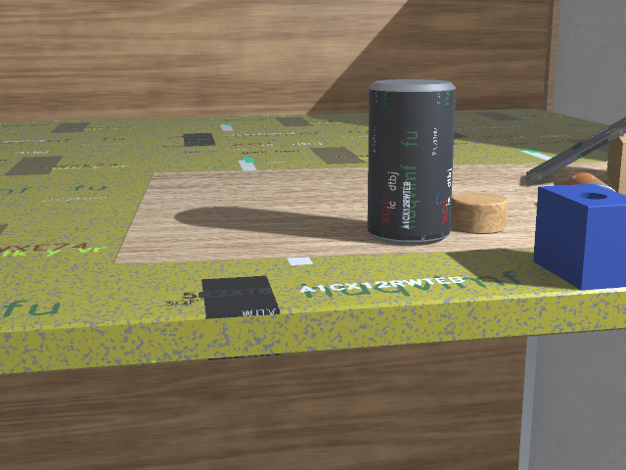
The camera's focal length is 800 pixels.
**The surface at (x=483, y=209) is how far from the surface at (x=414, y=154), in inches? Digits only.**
3.4

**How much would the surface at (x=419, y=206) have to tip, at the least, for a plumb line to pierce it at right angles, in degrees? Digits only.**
90

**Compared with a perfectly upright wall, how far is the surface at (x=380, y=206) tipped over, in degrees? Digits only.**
0

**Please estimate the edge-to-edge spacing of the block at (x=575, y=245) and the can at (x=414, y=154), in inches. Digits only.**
3.0

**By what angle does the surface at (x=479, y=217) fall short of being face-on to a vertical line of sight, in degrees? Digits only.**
90

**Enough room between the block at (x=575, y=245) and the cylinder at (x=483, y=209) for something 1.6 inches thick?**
yes

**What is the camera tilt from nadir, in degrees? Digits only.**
75

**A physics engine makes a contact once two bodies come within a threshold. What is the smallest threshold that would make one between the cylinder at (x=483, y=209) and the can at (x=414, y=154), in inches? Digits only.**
0.4

